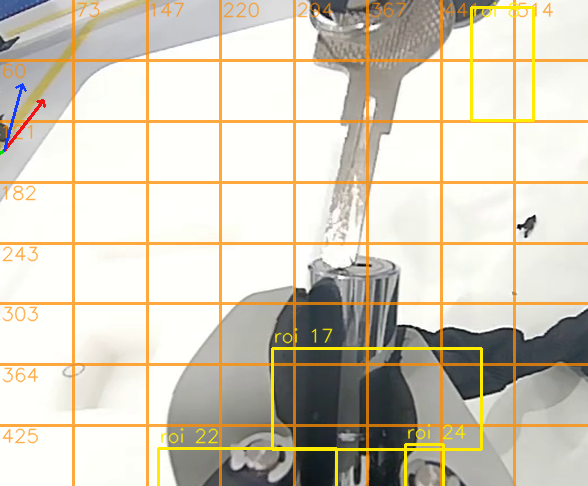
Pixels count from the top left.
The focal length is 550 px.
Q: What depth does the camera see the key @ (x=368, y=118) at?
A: 11.5 cm
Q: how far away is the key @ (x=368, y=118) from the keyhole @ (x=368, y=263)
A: 3.0 cm
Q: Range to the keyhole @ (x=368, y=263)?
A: 11.9 cm
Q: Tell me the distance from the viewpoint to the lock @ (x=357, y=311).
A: 11.0 cm
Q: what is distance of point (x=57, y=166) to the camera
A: 50.0 cm
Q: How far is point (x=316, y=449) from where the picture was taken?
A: 11.1 cm
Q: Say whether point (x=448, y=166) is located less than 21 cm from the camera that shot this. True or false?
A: false
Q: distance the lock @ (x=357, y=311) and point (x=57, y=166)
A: 45.0 cm
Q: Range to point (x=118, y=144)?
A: 49.1 cm
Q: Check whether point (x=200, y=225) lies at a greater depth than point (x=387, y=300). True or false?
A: true
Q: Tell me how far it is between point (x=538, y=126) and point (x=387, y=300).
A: 26.8 cm
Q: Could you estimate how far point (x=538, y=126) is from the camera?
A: 33.3 cm
